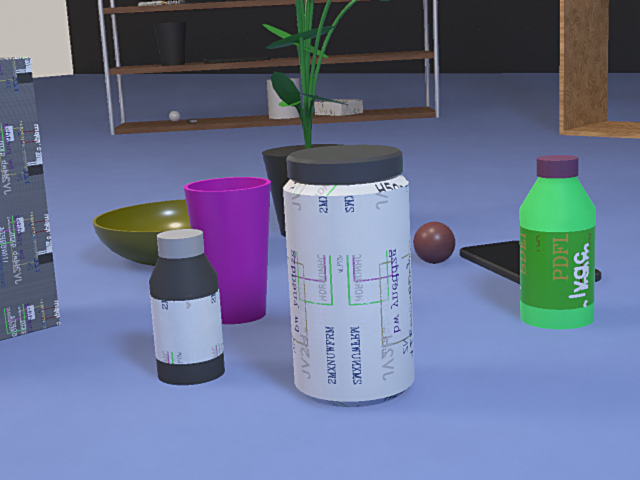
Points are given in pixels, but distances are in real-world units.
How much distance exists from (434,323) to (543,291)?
0.086m

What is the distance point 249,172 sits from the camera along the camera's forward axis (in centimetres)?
156.0

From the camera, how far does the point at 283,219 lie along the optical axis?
1.064 meters

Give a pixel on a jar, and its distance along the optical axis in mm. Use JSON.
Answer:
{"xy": [349, 273], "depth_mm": 567}

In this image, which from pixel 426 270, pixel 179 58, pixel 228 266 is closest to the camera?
pixel 228 266

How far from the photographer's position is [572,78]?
182.4 cm

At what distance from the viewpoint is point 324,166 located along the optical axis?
559 millimetres

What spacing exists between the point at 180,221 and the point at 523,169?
0.602 metres

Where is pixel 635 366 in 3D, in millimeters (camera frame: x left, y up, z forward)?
(-205, -82, 635)

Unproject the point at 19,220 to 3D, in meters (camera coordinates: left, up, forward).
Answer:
(0.232, 0.015, 0.754)

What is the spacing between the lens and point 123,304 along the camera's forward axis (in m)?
0.840

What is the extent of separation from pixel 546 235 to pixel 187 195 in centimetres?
27.2

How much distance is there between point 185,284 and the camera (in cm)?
62.8

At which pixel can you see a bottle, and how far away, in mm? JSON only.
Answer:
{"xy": [557, 248], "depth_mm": 703}

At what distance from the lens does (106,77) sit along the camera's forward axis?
2.212m

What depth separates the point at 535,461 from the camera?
0.508 metres

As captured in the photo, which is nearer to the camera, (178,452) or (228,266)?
(178,452)

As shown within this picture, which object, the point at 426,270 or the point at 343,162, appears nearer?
the point at 343,162

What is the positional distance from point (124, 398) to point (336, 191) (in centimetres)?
19.8
